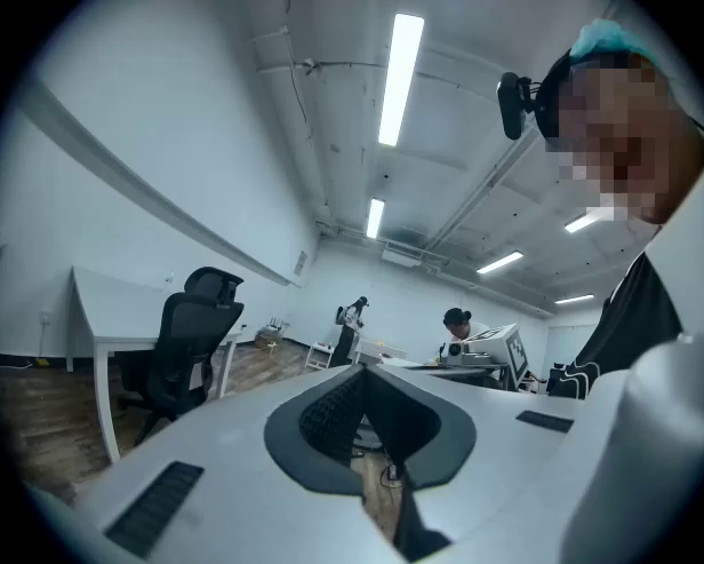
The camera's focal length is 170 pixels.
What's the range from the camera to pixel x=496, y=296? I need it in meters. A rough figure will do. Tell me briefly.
4.2 m, roughly.
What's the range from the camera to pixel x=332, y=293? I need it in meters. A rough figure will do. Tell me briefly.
4.5 m, roughly.
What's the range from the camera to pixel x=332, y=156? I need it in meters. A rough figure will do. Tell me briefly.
2.4 m, roughly.
